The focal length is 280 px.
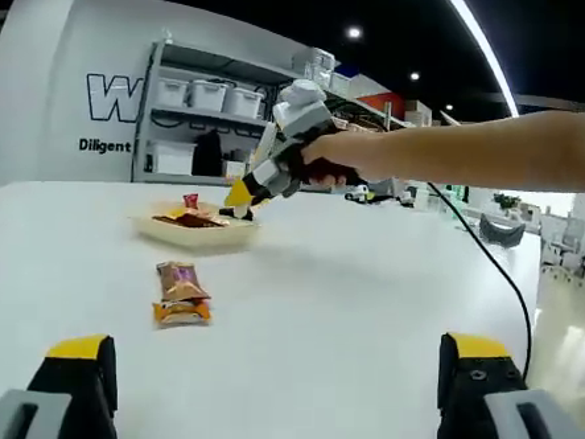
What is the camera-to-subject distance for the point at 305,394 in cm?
14.7

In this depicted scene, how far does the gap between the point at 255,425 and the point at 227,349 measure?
7.1 centimetres

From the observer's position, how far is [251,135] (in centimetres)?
304.1

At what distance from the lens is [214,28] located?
8.127ft

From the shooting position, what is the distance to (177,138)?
256.7 centimetres

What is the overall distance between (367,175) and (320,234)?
27.3cm

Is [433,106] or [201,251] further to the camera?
[433,106]

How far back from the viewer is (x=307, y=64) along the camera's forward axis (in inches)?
103.37

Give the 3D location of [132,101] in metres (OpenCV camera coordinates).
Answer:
(-1.534, -1.148, 2.204)

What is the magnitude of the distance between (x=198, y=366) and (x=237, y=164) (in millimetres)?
2706

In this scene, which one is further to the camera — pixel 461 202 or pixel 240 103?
pixel 240 103

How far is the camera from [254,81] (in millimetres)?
2819

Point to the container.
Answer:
[196, 224]

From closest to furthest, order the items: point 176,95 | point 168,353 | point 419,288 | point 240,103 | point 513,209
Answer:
1. point 168,353
2. point 419,288
3. point 176,95
4. point 240,103
5. point 513,209

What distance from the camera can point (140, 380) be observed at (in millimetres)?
129

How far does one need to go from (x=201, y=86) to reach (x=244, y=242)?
2.129 meters

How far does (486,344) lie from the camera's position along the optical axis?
3.29 inches

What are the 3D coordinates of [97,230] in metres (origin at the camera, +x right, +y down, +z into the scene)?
(-0.318, 0.019, 0.375)
